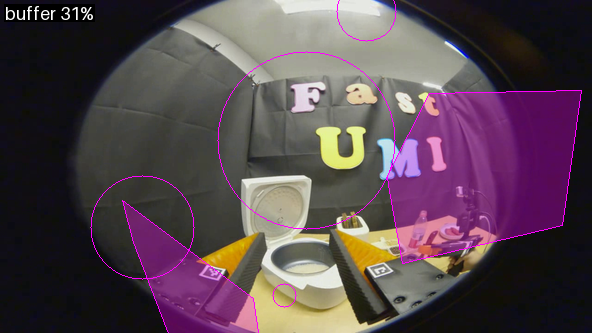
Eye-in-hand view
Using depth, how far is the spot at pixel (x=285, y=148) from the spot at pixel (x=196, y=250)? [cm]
96.8 cm
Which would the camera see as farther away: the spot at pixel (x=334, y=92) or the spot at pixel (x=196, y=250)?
the spot at pixel (x=334, y=92)
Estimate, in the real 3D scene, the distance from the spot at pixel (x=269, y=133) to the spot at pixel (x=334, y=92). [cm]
67.3 cm
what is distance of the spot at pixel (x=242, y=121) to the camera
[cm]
106.5 cm
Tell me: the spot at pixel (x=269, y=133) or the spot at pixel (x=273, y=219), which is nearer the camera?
the spot at pixel (x=273, y=219)
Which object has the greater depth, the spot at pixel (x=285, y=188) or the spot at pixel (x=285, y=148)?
the spot at pixel (x=285, y=148)
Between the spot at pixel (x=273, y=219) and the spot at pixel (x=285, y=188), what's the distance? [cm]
12.7 cm
